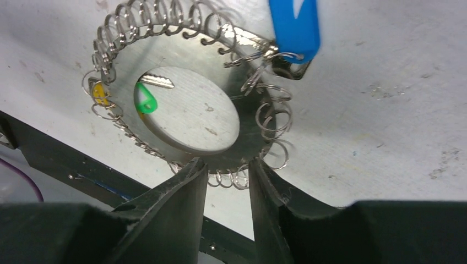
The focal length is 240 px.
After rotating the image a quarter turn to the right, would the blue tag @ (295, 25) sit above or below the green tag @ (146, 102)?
Below
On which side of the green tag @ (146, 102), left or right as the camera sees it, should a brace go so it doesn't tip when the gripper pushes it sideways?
Left
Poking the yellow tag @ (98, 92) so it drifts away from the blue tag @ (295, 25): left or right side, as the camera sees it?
Right
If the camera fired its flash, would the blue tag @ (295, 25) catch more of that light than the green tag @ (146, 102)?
Yes
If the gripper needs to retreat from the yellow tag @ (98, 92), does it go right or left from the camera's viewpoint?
Right
